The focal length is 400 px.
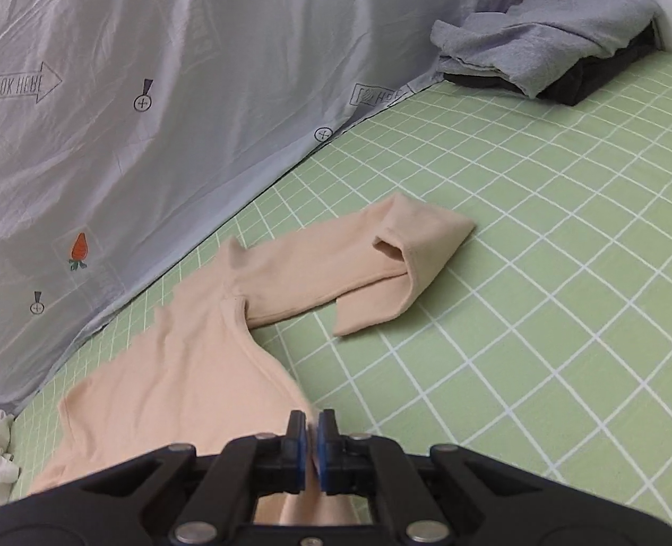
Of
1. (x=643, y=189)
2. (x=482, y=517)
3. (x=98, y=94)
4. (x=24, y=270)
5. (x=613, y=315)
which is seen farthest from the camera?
(x=24, y=270)

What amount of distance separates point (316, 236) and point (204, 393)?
20.3 centimetres

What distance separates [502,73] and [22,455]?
0.954 m

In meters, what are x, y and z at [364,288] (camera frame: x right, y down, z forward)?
(0.025, 0.013, 0.344)

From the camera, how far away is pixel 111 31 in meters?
0.433

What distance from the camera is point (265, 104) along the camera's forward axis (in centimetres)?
58.3

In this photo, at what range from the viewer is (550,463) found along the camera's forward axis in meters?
0.177

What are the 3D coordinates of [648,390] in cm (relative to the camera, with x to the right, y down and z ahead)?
(18.5, 6.1, 17.1)

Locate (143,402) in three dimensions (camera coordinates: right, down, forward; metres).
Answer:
(-0.214, 0.140, 0.386)

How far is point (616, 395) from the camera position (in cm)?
18.1

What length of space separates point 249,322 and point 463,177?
263mm

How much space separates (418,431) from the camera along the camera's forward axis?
0.767 ft

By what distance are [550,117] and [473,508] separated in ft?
1.529

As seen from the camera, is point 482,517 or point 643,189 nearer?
point 482,517

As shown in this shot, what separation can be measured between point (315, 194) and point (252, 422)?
1.081 ft

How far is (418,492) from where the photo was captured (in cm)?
6.5

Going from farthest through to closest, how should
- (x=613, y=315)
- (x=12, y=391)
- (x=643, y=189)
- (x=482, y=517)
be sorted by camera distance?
(x=12, y=391) > (x=643, y=189) > (x=613, y=315) > (x=482, y=517)

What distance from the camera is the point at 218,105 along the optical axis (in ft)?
1.852

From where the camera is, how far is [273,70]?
21.90 inches

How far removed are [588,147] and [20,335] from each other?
90.8cm

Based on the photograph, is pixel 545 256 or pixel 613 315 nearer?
pixel 613 315

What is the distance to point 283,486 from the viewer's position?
88 millimetres
